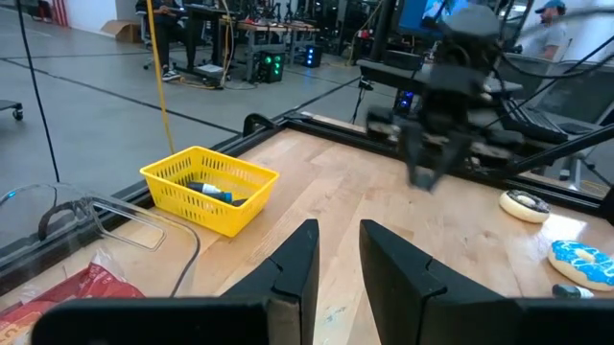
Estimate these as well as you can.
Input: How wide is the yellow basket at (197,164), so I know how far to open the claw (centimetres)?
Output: Somewhere near 15.9 cm.
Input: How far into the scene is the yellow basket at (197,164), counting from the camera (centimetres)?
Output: Close to 48.5 cm.
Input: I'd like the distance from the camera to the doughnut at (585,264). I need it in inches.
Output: About 16.6 in.
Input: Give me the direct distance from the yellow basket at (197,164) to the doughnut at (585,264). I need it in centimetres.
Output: Just about 57.4 cm.
